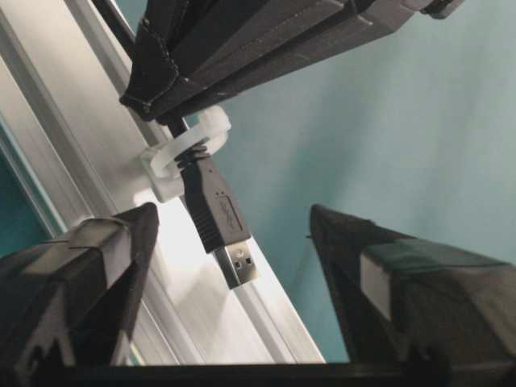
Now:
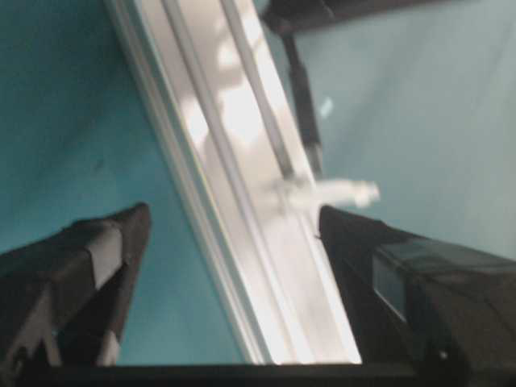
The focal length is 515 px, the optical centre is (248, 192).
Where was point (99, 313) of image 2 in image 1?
on the gripper
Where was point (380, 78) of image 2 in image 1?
[425, 220]
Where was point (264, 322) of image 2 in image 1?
out of view
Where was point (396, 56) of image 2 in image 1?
[439, 184]
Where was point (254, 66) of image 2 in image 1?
[255, 296]
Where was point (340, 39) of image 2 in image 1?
[365, 189]
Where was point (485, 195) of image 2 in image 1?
out of view
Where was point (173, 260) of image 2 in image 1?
out of view
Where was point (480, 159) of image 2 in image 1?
out of view
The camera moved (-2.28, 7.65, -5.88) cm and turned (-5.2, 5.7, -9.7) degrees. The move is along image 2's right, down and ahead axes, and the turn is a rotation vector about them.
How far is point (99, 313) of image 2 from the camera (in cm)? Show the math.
Match in image 1: it moves with the camera, so can't triangulate
Estimated depth ~ 13.3 cm
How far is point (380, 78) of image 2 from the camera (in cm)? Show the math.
Match in image 1: (425, 220)
Lens distortion: small
With the camera's turn undone = (425, 220) rotated by (5.2, -5.7, 9.7) degrees = (366, 198)
Disparity in y = 198 - 78 = 120 px
Pixels from centre = 198 - 192 = 6 px
Depth = (focal length * move down - pixels from centre * move ahead) / disparity = (515 * 7.65 - 6 * (-5.88)) / 120 = (3939.75 - (-35.28)) / 120 = 3975.03 / 120 = 33.1 cm
